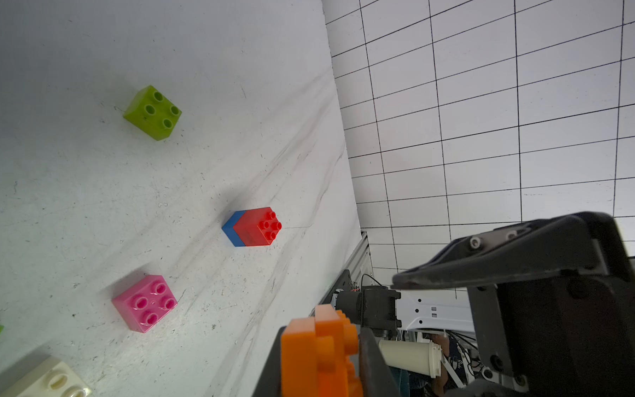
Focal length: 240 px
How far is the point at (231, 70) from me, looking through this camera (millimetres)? 339 millimetres
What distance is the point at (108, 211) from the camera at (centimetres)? 20.6 centimetres
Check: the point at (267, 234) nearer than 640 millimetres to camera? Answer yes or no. yes
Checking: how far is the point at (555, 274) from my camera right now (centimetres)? 9.4 centimetres
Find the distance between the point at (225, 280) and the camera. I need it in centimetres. 29.9 centimetres
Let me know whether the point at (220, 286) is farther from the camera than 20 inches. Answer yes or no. no
